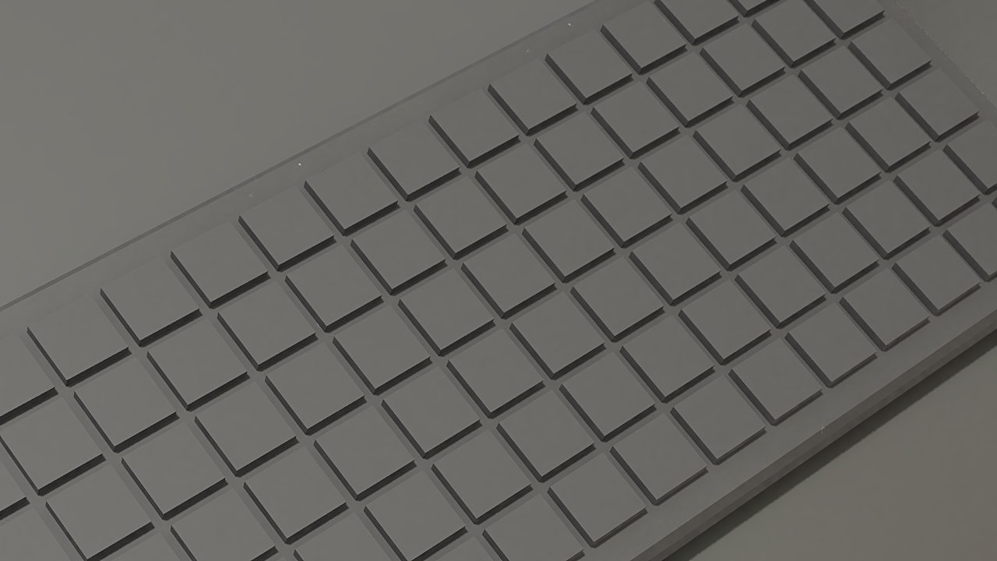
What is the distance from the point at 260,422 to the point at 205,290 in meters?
0.035

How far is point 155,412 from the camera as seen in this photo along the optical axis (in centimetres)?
46.2

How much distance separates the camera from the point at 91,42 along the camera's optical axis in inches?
20.83

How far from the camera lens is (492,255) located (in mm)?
501

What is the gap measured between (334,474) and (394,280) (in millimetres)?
52

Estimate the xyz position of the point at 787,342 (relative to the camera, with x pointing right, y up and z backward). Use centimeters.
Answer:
(7.0, -1.5, -51.0)

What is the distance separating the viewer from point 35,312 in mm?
472

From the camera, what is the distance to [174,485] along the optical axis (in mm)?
454

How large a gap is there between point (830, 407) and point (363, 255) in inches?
4.61

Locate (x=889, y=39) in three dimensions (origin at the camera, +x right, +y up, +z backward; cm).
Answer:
(10.4, 6.4, -56.3)

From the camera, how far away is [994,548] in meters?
0.509

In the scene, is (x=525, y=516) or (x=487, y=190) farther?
(x=487, y=190)

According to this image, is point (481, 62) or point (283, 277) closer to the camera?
point (283, 277)

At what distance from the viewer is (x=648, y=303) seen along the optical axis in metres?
0.504

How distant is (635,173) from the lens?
0.523 meters

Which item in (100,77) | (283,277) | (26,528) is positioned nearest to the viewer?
(26,528)

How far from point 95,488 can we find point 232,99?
0.121 metres

